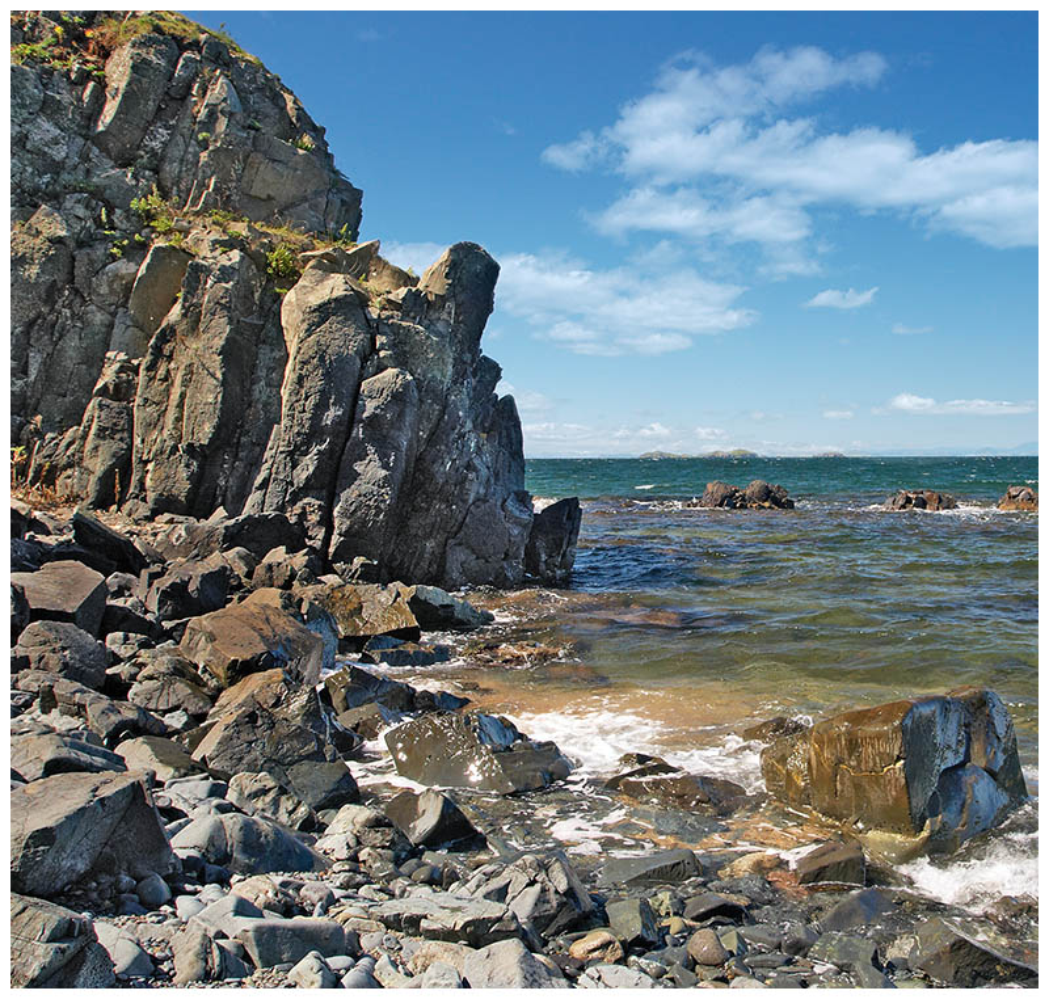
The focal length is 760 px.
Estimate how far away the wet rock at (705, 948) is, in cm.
571.5
